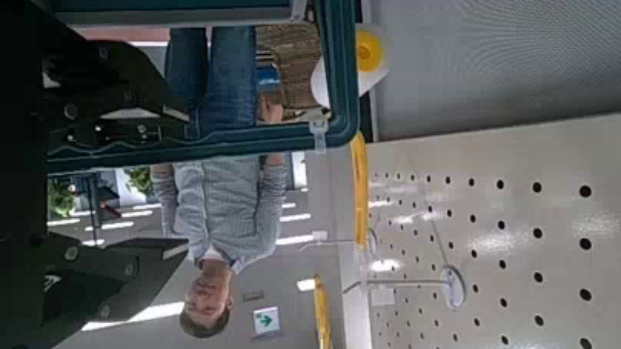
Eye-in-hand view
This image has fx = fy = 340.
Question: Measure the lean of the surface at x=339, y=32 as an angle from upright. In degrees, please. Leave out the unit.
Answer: 17

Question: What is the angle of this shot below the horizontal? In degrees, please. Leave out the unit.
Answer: 12

